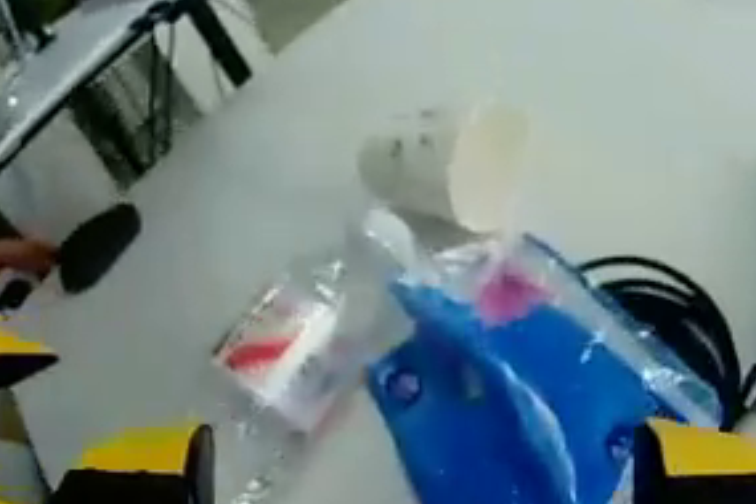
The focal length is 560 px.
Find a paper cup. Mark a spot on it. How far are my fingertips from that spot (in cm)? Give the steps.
Where the fingertips would meet: pixel (459, 403), depth ≈ 12.8 cm
Paper cup: pixel (446, 165), depth ≈ 26.8 cm
Ahead = object depth - fingertip depth = 26.8 - 12.8 = 14.0 cm
Right of the fingertips ≈ 0.5 cm
Down from the fingertips ≈ -6.0 cm
Total distance = sqrt(ahead^2 + right^2 + down^2) = sqrt(14.0^2 + 0.5^2 + (-6.0)^2) = 15.2 cm
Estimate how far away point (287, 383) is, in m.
0.22
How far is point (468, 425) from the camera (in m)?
0.20
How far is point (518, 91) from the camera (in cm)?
40.0
